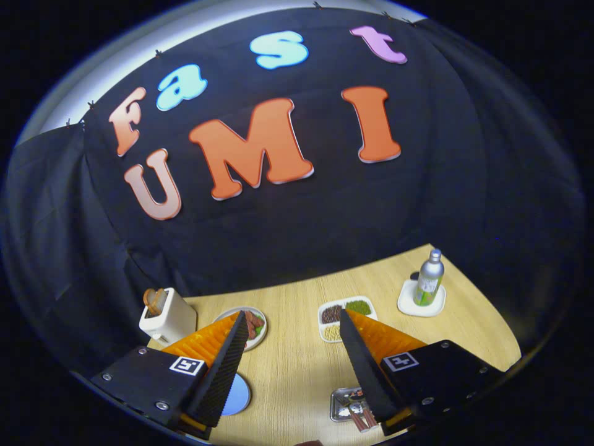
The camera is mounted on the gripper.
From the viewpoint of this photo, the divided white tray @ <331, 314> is 49.6 centimeters away.
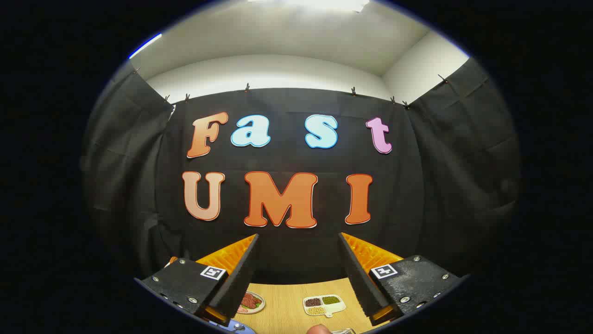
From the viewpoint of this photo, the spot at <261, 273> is 62.0 centimeters away.
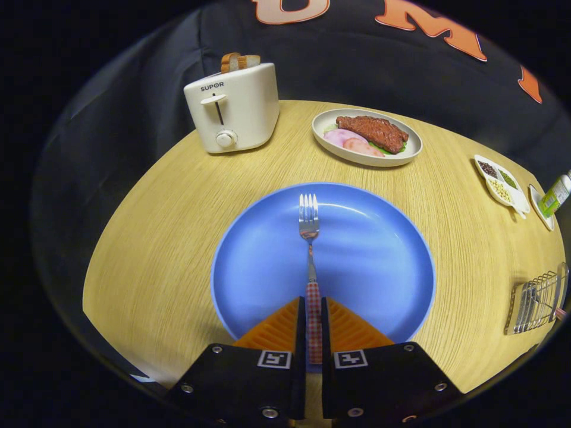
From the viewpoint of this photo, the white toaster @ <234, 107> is 24.0 centimeters away.
